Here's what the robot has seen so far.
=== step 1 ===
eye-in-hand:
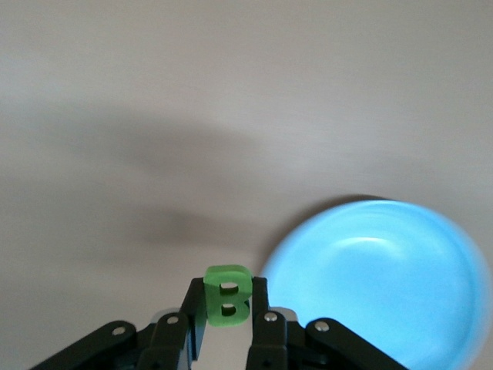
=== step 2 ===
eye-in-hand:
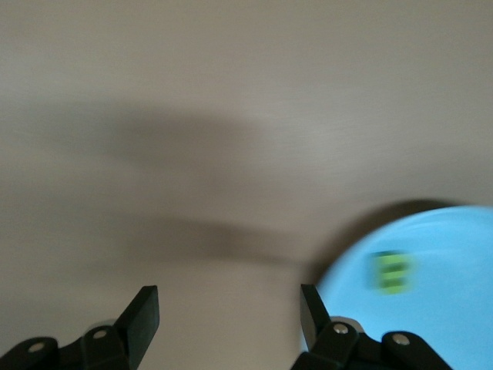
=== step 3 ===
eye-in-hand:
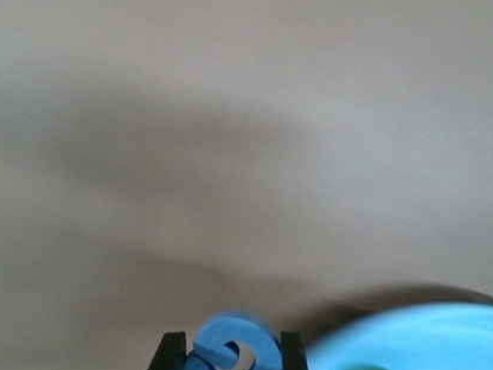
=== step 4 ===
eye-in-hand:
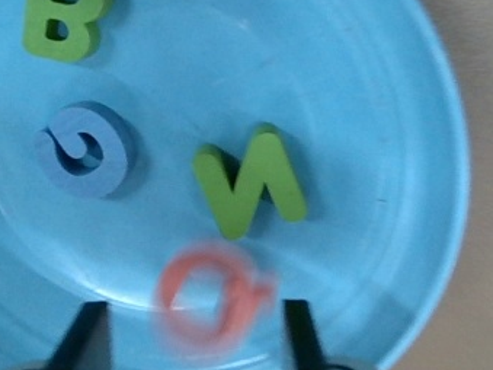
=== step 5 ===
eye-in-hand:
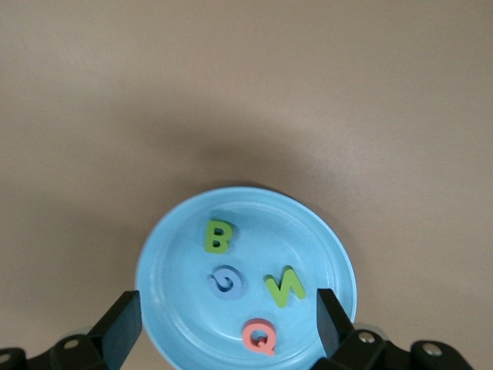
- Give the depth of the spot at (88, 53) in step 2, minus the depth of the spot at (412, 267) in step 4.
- 3.3 cm.
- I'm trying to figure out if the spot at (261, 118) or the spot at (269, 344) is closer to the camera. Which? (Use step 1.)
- The spot at (269, 344).
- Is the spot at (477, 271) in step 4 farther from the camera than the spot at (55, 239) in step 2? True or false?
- False.
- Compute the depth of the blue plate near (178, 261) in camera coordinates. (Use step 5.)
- 28.1 cm.
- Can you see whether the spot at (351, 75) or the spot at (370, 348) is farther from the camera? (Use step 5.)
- The spot at (351, 75).
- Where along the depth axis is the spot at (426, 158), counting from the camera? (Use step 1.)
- 26.3 cm.
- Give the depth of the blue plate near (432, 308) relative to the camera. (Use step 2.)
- 22.7 cm.
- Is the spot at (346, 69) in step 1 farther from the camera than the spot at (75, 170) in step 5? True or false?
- False.
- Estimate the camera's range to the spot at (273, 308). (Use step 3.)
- 20.6 cm.
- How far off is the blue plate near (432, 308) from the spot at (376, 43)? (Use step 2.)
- 20.1 cm.
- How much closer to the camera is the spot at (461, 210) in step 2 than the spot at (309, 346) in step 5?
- 7.4 cm.
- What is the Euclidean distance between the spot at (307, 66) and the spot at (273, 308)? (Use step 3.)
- 10.8 cm.
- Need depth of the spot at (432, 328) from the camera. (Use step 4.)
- 20.0 cm.
